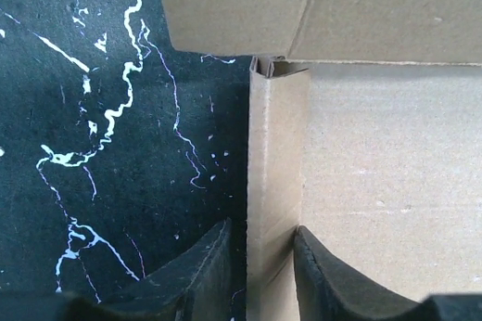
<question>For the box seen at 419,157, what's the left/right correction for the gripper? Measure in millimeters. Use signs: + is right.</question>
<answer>65</answer>
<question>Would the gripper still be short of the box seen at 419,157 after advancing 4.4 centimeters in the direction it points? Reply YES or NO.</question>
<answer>NO</answer>
